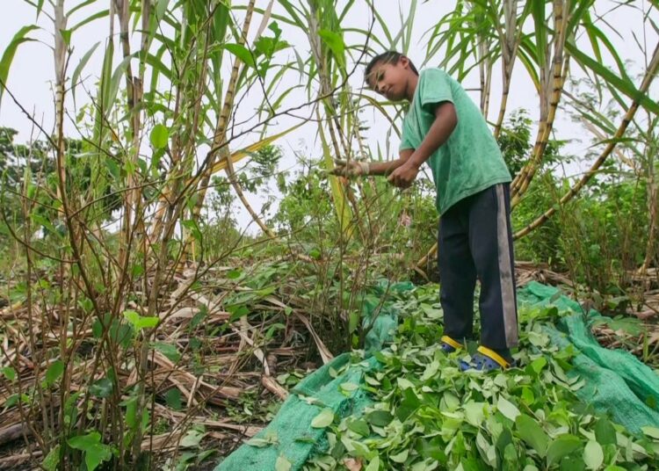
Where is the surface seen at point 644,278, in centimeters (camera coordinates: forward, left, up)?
(205, -133, -18)

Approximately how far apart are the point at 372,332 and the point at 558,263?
62.9 inches

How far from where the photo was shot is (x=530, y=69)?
2.42m

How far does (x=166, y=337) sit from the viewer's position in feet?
5.37

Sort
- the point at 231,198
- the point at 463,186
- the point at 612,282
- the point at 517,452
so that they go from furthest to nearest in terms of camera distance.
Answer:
the point at 612,282
the point at 463,186
the point at 231,198
the point at 517,452

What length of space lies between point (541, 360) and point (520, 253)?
1.89m

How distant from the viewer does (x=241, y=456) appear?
1.10 m

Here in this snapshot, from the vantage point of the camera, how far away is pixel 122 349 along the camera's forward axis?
97cm

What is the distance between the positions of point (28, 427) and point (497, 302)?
4.47 feet

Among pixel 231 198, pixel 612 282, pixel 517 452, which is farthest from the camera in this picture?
pixel 612 282

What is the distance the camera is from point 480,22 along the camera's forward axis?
7.78 feet

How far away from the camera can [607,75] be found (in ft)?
5.48

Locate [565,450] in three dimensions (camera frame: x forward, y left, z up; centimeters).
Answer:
(90, -44, -40)

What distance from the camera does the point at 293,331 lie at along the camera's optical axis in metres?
1.94

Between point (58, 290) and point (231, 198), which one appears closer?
point (58, 290)

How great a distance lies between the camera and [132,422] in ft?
2.88

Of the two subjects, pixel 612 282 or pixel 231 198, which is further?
pixel 612 282

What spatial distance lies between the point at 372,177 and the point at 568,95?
3.23 ft

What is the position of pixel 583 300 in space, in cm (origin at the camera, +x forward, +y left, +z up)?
(212, -111, -29)

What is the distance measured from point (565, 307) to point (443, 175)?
0.80m

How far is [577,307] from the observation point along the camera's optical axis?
2010 millimetres

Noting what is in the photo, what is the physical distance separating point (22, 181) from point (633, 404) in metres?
1.57
